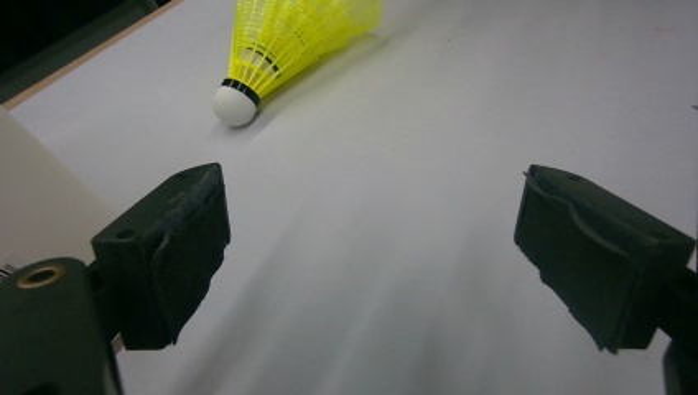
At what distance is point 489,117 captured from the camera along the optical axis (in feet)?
0.63

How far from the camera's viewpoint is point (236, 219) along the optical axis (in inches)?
7.14

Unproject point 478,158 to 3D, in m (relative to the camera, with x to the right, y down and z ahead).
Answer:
(0.064, -0.019, 0.174)

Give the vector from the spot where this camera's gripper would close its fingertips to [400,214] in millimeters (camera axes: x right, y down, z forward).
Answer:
(14, 1, 49)

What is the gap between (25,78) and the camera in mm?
1321

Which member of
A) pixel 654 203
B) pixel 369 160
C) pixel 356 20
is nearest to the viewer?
pixel 654 203

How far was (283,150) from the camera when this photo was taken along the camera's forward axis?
8.27 inches

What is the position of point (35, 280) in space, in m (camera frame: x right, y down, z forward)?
(-0.059, 0.016, 0.067)

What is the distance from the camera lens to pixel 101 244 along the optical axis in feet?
0.22

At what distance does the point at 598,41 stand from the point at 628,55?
0.02 metres

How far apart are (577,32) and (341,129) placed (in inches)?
6.60

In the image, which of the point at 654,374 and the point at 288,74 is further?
the point at 288,74

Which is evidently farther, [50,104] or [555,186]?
[50,104]

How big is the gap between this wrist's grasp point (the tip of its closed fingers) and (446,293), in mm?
44

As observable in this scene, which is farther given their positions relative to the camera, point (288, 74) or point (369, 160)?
point (288, 74)

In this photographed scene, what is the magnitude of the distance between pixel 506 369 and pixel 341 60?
0.23m

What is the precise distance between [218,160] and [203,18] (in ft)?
0.84

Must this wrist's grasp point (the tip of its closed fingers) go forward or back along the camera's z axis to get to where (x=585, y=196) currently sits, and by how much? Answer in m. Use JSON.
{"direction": "back", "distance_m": 0.040}

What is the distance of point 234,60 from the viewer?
0.743 feet

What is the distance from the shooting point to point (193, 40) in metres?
0.35

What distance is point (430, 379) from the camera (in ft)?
0.38

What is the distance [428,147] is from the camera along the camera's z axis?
0.19 meters

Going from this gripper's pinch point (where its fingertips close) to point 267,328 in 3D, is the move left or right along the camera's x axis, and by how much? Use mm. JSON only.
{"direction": "left", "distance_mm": 42}

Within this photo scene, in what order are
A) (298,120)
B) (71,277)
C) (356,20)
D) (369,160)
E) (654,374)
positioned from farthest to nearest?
(356,20), (298,120), (369,160), (654,374), (71,277)

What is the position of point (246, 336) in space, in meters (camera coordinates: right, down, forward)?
(-0.039, 0.054, 0.138)

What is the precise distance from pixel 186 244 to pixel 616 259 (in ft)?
0.28

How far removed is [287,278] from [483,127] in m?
0.13
